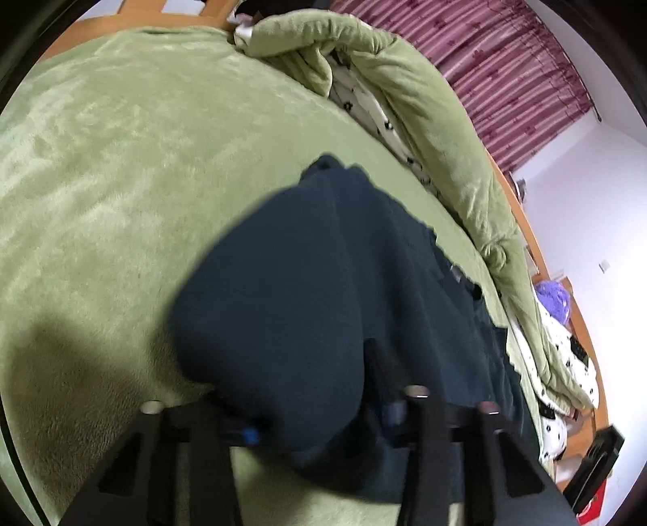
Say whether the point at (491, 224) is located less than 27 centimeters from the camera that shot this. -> no
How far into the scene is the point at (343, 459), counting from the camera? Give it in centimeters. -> 10.3 centimeters
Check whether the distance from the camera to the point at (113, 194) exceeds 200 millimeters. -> no
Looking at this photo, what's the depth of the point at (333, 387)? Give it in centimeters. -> 8.8 centimeters
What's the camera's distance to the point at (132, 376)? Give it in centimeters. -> 7.5 centimeters
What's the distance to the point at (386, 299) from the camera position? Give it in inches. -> 6.6 inches
